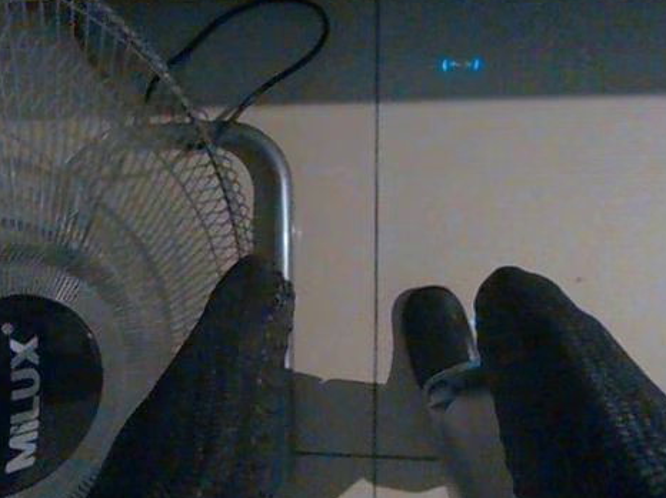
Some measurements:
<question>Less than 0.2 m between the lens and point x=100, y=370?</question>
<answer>No.</answer>
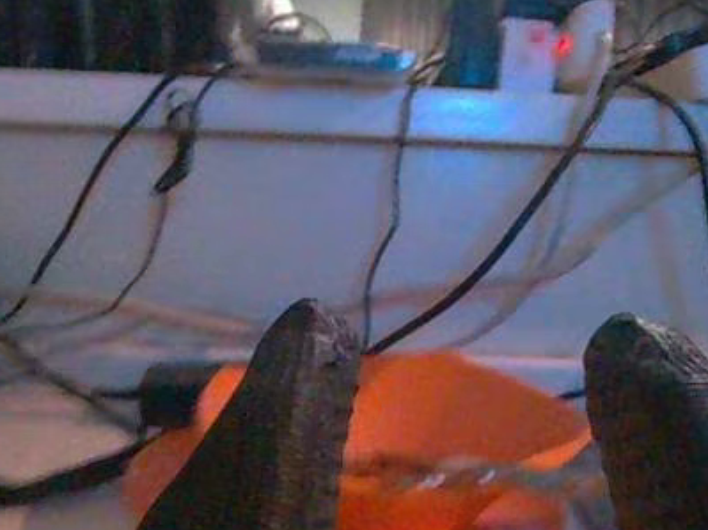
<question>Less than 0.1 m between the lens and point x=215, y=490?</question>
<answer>Yes.</answer>
